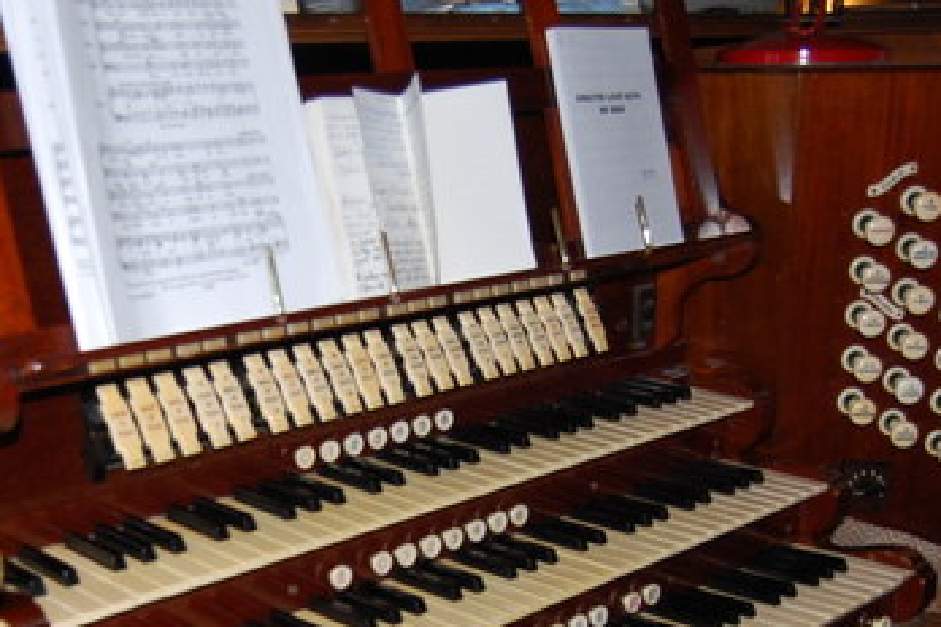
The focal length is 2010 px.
<question>Of the surface at (123, 604) and the sheet music located at (615, 136), which lies nearer to the camera? Use a full sentence.</question>
<answer>Measured from the camera, the closer of the surface at (123, 604) and the sheet music located at (615, 136) is the surface at (123, 604).</answer>
<question>please estimate depth for the open music book located at (420, 185)
Use a full sentence.</question>
<answer>The open music book located at (420, 185) has a depth from the camera of 2.02 m.</answer>
<question>How far away does the surface at (726, 622) sit from the point where this was shot? Use a full sentence.</question>
<answer>The estimated depth of the surface at (726, 622) from the camera is 2.18 m.</answer>
<question>how far away is the surface at (120, 439) from the camera in this shot
Use a full sentence.</question>
<answer>The camera sees the surface at (120, 439) at a depth of 1.86 m.</answer>
<question>In this photo, does the surface at (366, 436) lie less than 3.9 m from the point the shot was taken from?</question>
<answer>Yes.</answer>
<question>Distance of the sheet music located at (615, 136) relative to the open music book located at (420, 185)? Use a full sentence.</question>
<answer>The distance separating the open music book located at (420, 185) and the sheet music located at (615, 136) is roughly 0.34 m.</answer>
